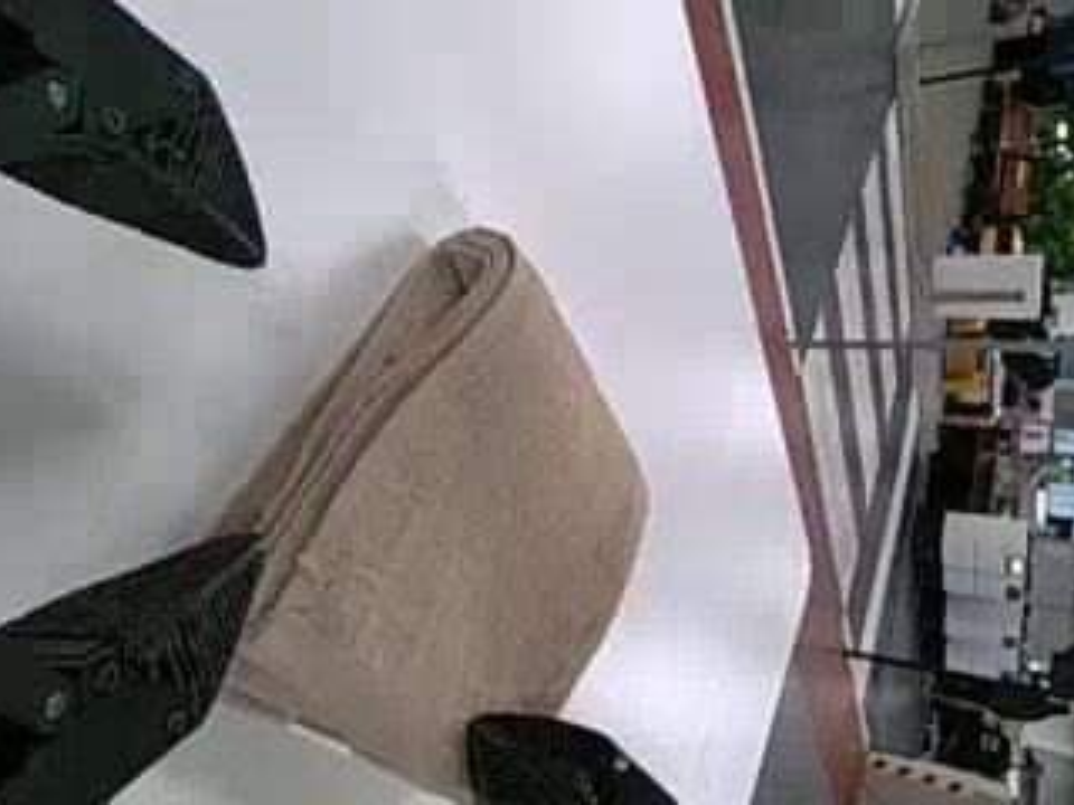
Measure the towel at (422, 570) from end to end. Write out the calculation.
Actual span ≈ 18.3 cm
Edge pixels: (306, 726), (582, 358)
Apparent span = sqrt((582 - 306)^2 + (726 - 358)^2) = 460 px
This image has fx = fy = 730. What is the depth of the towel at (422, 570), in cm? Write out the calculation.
Depth = focal length * actual span / apparent span = 730 * 18.3 / 460 = 29.0 cm
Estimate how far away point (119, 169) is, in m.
0.137
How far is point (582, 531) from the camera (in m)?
0.340
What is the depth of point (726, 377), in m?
0.614
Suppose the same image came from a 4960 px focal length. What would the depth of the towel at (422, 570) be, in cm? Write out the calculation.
Depth = focal length * actual span / apparent span = 4960 * 18.3 / 460 = 197.3 cm
